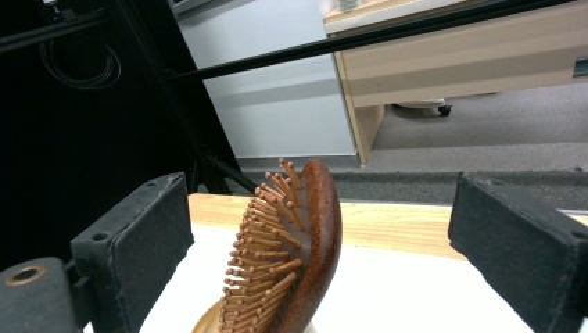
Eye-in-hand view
Between the point at column 25, row 169 and the point at column 565, row 283, the lens is nearest to the point at column 565, row 283.
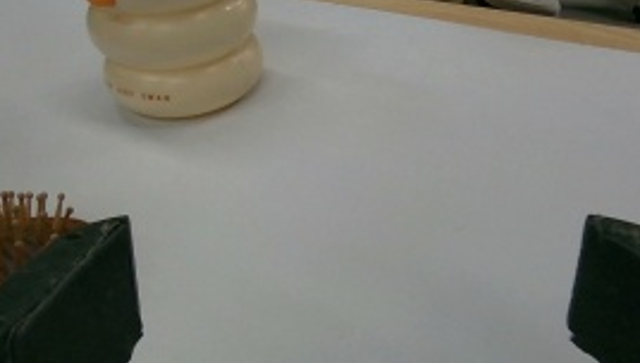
Between the point at column 282, row 151 and the point at column 452, row 359, the lens is nearest to the point at column 452, row 359.
